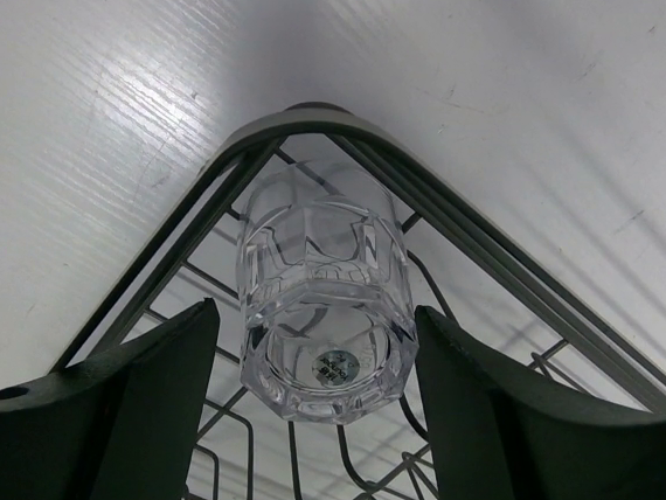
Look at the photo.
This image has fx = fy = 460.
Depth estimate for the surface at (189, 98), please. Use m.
It's about 0.176 meters away.
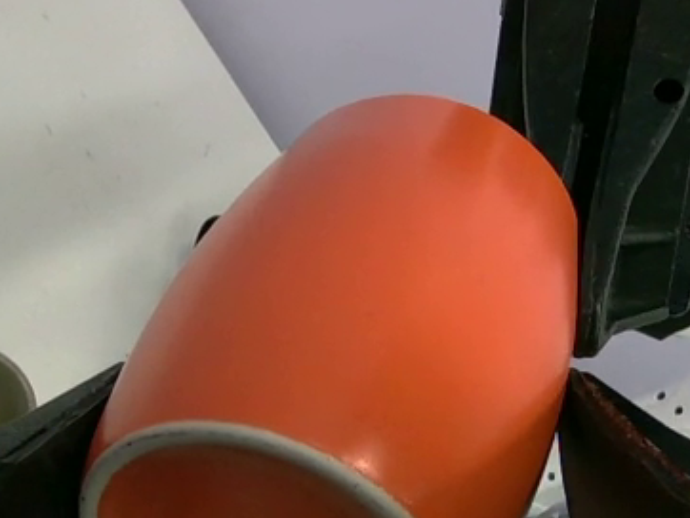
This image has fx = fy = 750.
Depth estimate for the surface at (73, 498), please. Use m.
It's about 0.108 meters away.
